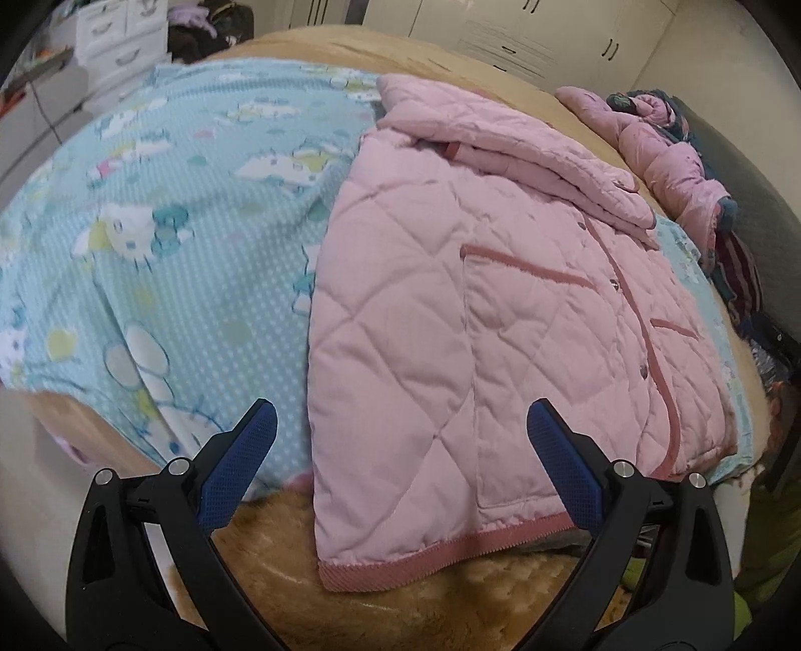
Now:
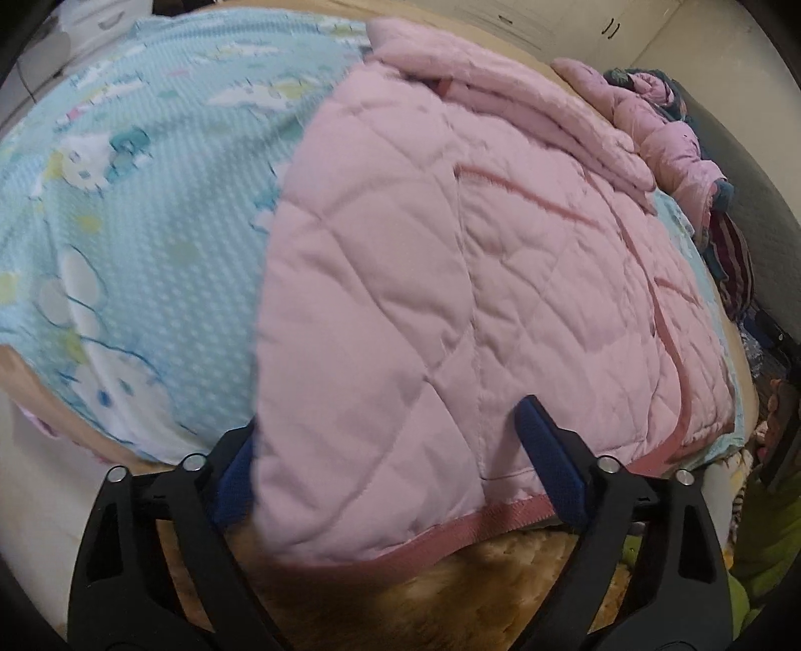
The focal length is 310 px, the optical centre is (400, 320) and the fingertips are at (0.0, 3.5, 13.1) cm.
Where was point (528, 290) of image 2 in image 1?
[520, 358]
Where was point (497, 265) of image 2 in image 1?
[495, 338]
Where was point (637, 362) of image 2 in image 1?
[623, 407]
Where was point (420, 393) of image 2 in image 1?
[430, 448]
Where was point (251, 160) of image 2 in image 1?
[285, 244]
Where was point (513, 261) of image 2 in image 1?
[509, 333]
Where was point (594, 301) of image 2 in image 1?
[581, 359]
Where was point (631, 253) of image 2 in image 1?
[626, 300]
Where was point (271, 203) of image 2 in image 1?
[308, 288]
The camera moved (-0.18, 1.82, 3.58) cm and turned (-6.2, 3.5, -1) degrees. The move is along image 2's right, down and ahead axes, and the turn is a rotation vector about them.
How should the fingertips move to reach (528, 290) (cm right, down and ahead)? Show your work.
Match in image 1: (520, 358)
Lens distortion: too large to triangulate
Depth ≈ 13.6 cm
Right of the camera ≈ 6.0 cm
Down from the camera ≈ -1.4 cm
Offset = (right, down, depth) - fingertips = (6.0, -1.4, 13.6) - (0.0, 3.5, 13.1) = (6.0, -4.9, 0.5) cm
Between the fingers? no
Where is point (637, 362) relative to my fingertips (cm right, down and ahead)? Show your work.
Match in image 1: (623, 407)
Lens distortion: noticeable, but triangulation still works here
With the camera's turn undone = (623, 407) rotated by (6.2, -3.5, 1) degrees = (589, 372)
Disparity in x = 589 - 637 = -48 px
Pixels from centre = 589 - 400 = 189 px
Depth = (focal length × move right - pixels from centre × move ahead) / disparity = (310 × (-0.18) - 189 × 3.58) / (-48) = (-55.8 - 676.62) / (-48) = -732.42 / (-48) = 15.3 cm
Right of the camera ≈ 15.0 cm
Down from the camera ≈ 2.7 cm
Offset = (right, down, depth) - fingertips = (15.0, 2.7, 15.3) - (0.0, 3.5, 13.1) = (15.0, -0.8, 2.2) cm
Between the fingers? no
